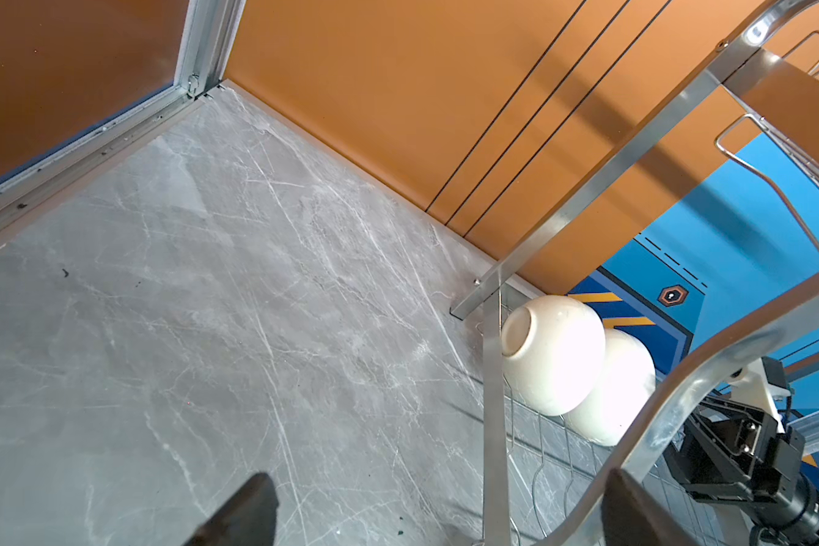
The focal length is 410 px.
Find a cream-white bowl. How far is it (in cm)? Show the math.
Position in the image: (550, 334)
Edge pixels: (503, 355), (604, 355)
Apparent size = 604 - 503 = 101 px
Actual size ≈ 9.1 cm
Distance from the camera = focal length × actual size / apparent size = 410 × 9.1 / 101 = 36.9 cm
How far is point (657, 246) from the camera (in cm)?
62.6
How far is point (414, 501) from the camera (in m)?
0.334
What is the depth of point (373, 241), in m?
0.491
